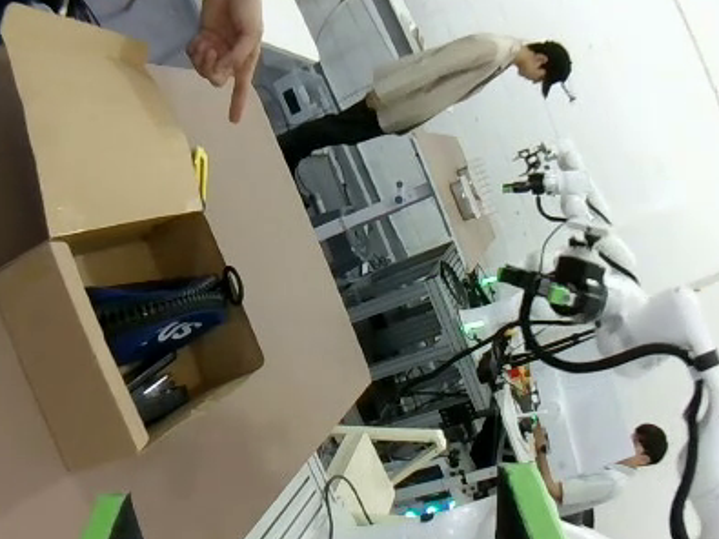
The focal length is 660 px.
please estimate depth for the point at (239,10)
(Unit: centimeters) 63.0 cm
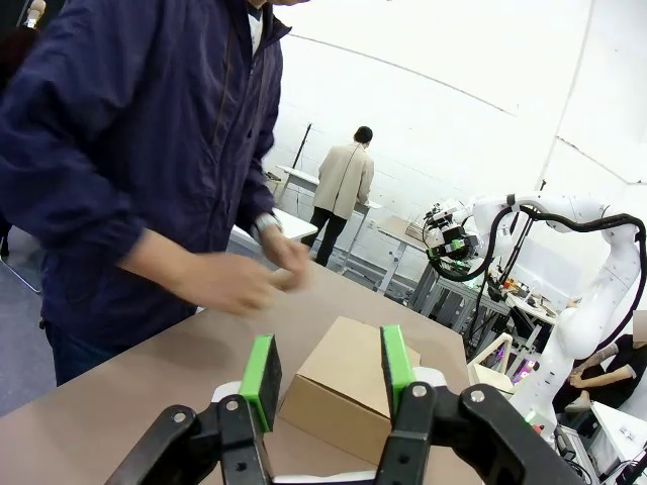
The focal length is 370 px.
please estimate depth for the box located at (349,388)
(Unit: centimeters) 47.8 cm
